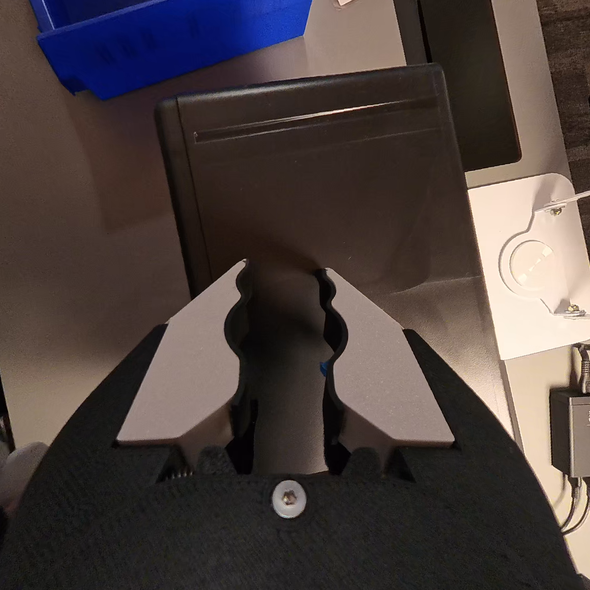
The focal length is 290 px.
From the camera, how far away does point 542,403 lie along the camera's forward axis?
1.303 ft

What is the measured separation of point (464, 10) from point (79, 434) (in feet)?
1.93

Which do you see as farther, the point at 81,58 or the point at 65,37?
the point at 81,58

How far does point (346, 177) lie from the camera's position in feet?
0.52

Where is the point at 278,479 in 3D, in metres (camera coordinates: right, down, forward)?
(-0.003, 0.033, 0.053)

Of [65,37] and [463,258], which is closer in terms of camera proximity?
[463,258]

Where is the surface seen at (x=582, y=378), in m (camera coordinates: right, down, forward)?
(0.369, 0.107, 0.384)

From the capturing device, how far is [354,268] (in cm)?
16.0

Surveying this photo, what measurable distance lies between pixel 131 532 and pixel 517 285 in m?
0.47

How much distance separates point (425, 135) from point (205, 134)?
4.68 inches

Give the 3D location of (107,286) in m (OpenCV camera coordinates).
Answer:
(-0.226, -0.011, 0.352)

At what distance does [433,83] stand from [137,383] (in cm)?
20.3

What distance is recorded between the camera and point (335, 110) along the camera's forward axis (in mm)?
158

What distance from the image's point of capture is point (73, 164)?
350 mm

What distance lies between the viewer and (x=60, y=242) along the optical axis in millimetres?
348

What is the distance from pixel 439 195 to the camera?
166 millimetres

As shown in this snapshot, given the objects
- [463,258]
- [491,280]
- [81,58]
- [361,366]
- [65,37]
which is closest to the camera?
[361,366]

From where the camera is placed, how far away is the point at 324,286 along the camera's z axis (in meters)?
0.13

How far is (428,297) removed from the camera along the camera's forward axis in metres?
0.16

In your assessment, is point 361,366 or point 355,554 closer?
point 355,554

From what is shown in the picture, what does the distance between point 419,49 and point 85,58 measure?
39.1 centimetres

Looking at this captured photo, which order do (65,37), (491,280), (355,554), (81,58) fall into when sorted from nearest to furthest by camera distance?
(355,554) < (65,37) < (81,58) < (491,280)

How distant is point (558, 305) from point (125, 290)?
554 mm
